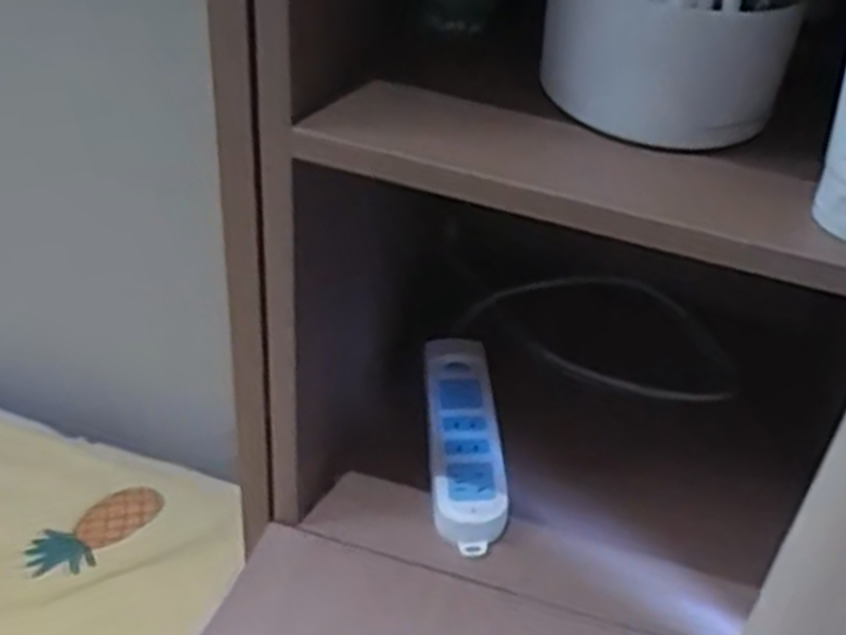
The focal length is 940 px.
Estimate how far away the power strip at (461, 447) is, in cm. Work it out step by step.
Opposite edges: (461, 339), (473, 557)
Actual size ≈ 17.1 cm
Apparent size = √((473 - 461)² + (557 - 339)²) = 218 px
Depth = focal length × actual size / apparent size = 940 × 17.1 / 218 = 73.7 cm
